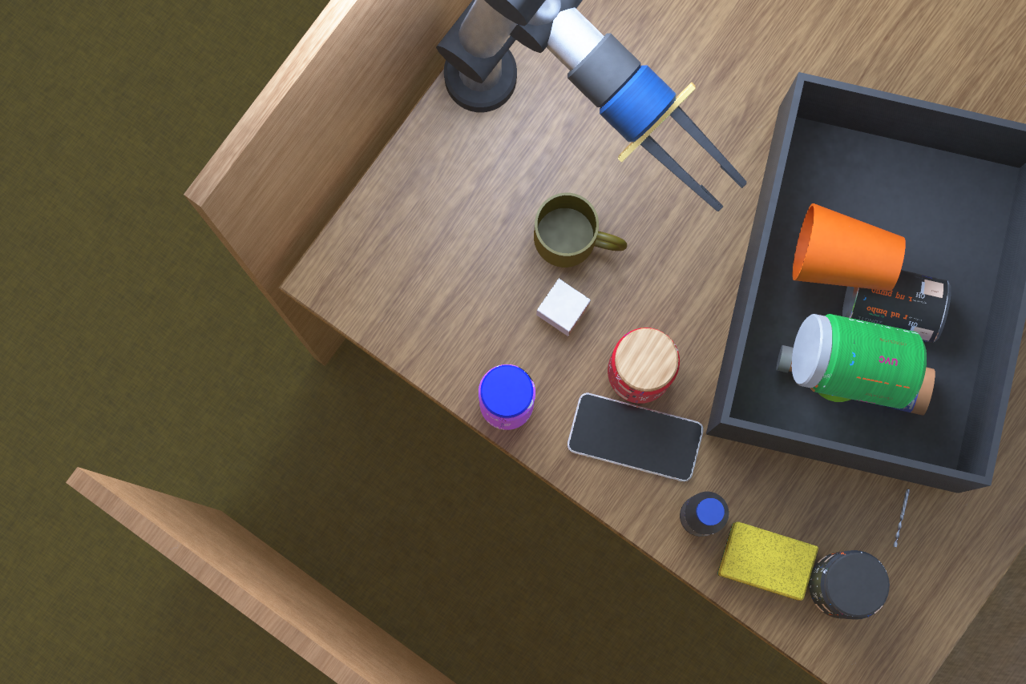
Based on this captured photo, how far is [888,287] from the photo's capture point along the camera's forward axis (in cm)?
240.2

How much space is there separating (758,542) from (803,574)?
6.2 centimetres

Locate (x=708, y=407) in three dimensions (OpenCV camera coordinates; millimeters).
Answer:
(227, 76, 2501)

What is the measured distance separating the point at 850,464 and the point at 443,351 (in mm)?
487

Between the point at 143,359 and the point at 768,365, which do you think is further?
the point at 143,359

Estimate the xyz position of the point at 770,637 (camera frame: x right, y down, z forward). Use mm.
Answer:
(297, 341, 2470)

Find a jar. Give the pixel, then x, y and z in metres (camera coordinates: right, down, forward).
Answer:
(643, 365), at (0.144, 0.026, 2.378)

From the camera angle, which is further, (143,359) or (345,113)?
(143,359)

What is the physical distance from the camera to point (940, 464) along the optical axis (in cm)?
249.1

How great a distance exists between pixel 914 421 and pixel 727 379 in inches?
10.55

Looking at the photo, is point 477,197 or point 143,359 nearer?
point 477,197

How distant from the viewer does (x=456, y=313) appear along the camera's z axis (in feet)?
8.245

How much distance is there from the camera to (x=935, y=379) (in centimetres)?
250.3

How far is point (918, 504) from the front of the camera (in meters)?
2.489

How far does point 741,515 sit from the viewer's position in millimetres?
2486

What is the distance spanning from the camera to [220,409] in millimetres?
3370

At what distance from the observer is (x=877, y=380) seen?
2304 mm

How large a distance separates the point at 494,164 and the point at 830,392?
1.638 ft

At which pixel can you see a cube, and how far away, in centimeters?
(563, 307), 246.9 centimeters
